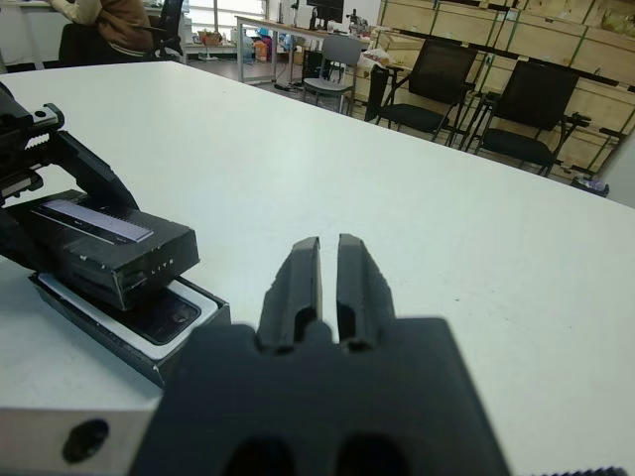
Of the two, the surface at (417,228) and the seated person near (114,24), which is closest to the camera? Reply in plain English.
Between the seated person near (114,24) and the surface at (417,228), the nearer to the camera turns out to be the surface at (417,228).

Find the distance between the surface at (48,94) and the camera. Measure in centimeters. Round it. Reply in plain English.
The distance between the lens and the surface at (48,94) is 49 cm.

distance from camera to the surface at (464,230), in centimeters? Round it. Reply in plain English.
Measured from the camera, the surface at (464,230) is 33 cm away.

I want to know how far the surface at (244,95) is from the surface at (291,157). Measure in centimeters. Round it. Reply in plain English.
The surface at (244,95) and the surface at (291,157) are 37 cm apart.

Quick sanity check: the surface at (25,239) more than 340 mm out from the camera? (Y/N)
N.

